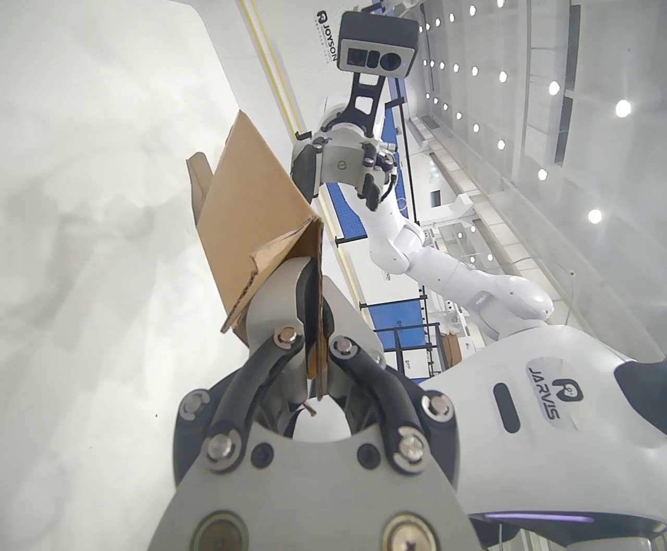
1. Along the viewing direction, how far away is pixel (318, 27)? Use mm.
2122
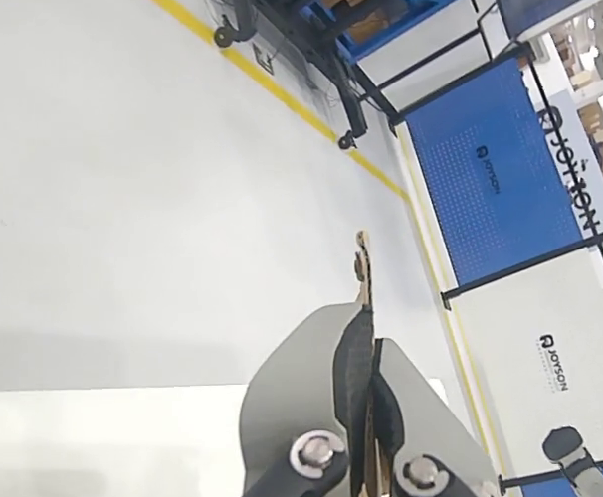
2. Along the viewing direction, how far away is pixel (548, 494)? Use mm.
2692
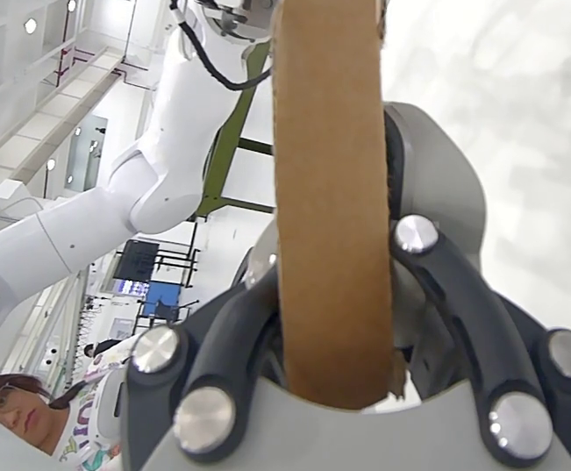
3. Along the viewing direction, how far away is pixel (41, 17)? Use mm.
5662
